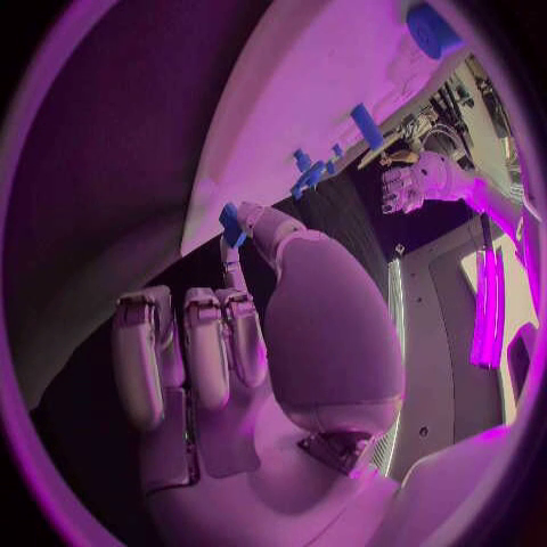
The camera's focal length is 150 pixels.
Need the closer of the surface at 398,245 and the surface at 210,222 to the camera. Use a full sentence.
=> Comparing the surface at 398,245 and the surface at 210,222, the smaller distance from the camera belongs to the surface at 210,222.
Depth reading at the surface at 161,177? Round it. Use a full sentence.
=> Seen from the camera, the surface at 161,177 lies at a depth of 7 centimetres.
For this photo, is the surface at 193,219 or the surface at 204,164 closer to the camera? Use a full sentence.
=> For the surface at 193,219 versus the surface at 204,164, closer to the camera is the surface at 204,164.
depth from camera for the surface at 212,144
Round it. Tell me briefly.
=> The surface at 212,144 sits 7 centimetres from the camera.
So is the surface at 237,108 further from the camera than 2.2 centimetres, would you say? (Y/N)
=> Y.
